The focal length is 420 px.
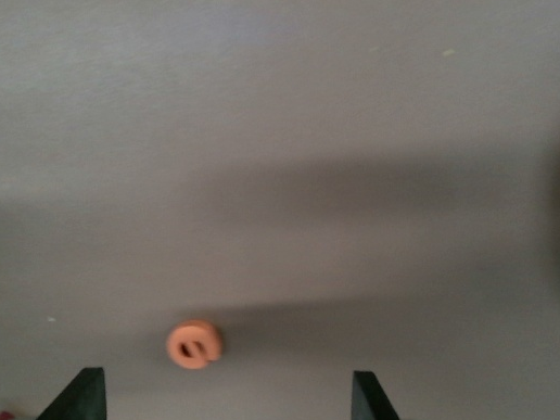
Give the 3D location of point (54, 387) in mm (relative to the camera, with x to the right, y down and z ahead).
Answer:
(-129, 102, 229)

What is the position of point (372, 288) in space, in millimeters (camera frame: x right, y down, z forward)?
(48, 41, 218)

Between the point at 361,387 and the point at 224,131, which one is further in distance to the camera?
the point at 224,131

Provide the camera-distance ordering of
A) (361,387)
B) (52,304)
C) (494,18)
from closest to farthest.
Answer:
(361,387)
(494,18)
(52,304)

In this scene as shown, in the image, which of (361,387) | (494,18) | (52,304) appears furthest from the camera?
(52,304)

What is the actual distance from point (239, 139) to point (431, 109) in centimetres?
9.1

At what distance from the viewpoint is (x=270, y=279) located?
217mm

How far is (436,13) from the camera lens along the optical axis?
0.629 feet

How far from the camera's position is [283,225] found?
21.1 cm

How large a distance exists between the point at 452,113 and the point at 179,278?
0.156 meters

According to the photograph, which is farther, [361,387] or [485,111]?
[485,111]

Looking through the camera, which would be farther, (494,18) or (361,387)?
(494,18)

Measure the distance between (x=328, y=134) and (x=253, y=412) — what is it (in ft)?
0.523

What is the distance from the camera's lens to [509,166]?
0.675ft

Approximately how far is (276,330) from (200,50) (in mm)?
145

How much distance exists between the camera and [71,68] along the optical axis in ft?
0.636

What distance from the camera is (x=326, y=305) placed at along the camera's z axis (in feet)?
0.722

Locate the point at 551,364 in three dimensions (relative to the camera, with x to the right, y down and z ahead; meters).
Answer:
(0.147, 0.083, 0.228)

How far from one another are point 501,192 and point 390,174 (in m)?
0.055

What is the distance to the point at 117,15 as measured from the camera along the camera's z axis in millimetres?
190

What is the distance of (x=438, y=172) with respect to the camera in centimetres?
20.6

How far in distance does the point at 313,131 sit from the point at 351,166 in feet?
0.081

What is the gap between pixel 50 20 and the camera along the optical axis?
0.189 m
